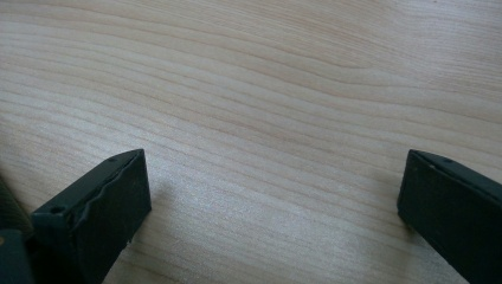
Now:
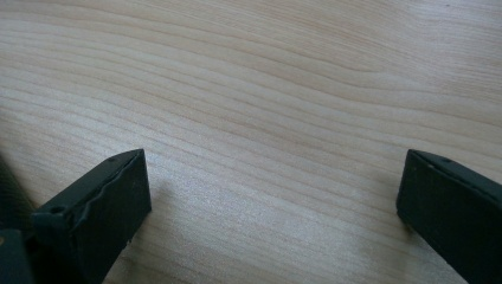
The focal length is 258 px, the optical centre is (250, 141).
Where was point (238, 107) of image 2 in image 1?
[226, 104]
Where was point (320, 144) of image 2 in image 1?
[307, 141]
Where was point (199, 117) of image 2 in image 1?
[187, 116]
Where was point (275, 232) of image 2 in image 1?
[262, 228]
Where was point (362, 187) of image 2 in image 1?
[349, 182]
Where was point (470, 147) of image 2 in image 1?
[456, 141]
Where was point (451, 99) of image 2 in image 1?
[438, 94]
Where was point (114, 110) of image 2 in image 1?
[102, 110]
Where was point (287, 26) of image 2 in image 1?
[275, 24]
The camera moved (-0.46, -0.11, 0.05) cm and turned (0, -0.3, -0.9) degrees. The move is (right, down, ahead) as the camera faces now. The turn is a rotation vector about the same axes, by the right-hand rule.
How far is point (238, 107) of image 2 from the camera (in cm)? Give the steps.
Same point in image 1: (226, 104)
Lens distortion: small
With the camera's turn undone = (226, 104) rotated by (0, 0.3, 0.9) degrees = (228, 104)
Disparity in x = 228 - 238 = -10 px
Pixels from centre = 228 - 250 = -22 px
Depth = (focal length × move right - pixels from centre × move ahead) / disparity = (258 × (-0.46) - (-22) × 0.05) / (-10) = (-118.68 - (-1.1)) / (-10) = -117.58 / (-10) = 11.8 cm
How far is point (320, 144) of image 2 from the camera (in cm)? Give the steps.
Same point in image 1: (307, 141)
Lens distortion: small
With the camera's turn undone = (307, 141) rotated by (0, 0.3, 0.9) degrees = (308, 142)
Disparity in x = 308 - 320 = -12 px
Pixels from centre = 308 - 250 = 58 px
Depth = (focal length × move right - pixels from centre × move ahead) / disparity = (258 × (-0.46) - 58 × 0.05) / (-12) = (-118.68 - 2.9) / (-12) = -121.58 / (-12) = 10.1 cm
